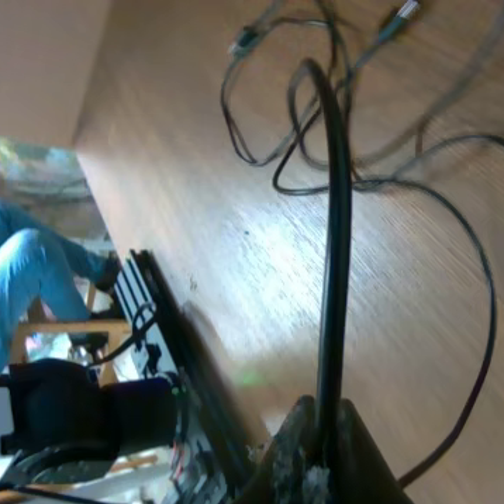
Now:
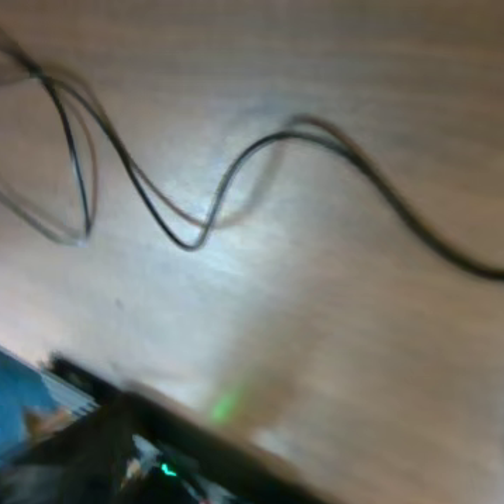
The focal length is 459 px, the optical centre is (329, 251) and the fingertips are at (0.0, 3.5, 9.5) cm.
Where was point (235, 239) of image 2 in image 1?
[386, 211]
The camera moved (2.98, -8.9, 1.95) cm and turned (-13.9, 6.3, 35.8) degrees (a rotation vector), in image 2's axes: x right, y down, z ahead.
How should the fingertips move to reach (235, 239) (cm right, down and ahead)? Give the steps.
Match in image 1: (386, 211)
Lens distortion: small
With the camera's turn undone = (386, 211) rotated by (13.9, -6.3, -35.8) degrees = (269, 90)
Disparity in y = 90 - 239 = -149 px
Pixels from centre = 90 - 251 = -161 px
Depth = (focal length × move down - pixels from centre × move ahead) / disparity = (459 × (-8.9) - (-161) × 1.95) / (-149) = (-4085.1 - (-313.95)) / (-149) = -3771.15 / (-149) = 25.3 cm
Right of the camera = (x - centre x) × depth / focal length = (235 - 329) × 25.3 / 459 = -5.2 cm
Down from the camera = (y - centre y) × depth / focal length = (239 - 251) × 25.3 / 459 = -0.7 cm
Offset = (right, down, depth) - fingertips = (-5.2, -0.7, 25.3) - (0.0, 3.5, 9.5) = (-5.2, -4.2, 15.8) cm
Between the fingers? no
